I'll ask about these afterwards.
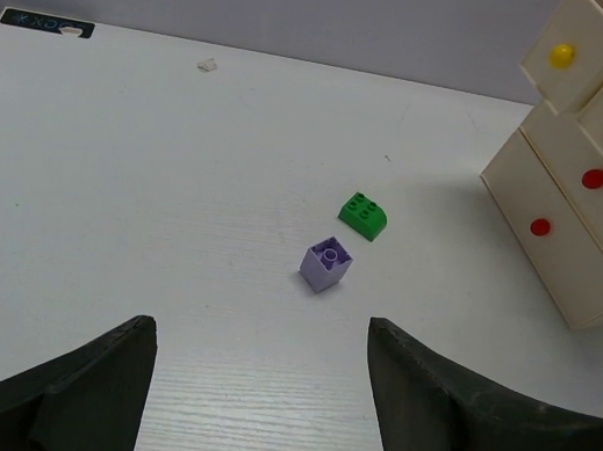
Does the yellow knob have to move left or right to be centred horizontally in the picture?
left
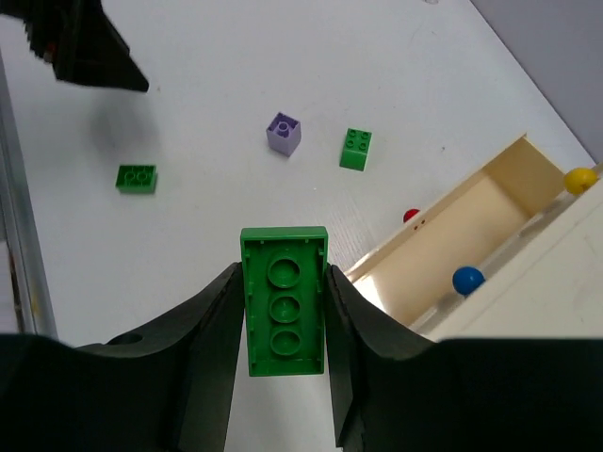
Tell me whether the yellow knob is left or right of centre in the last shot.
right
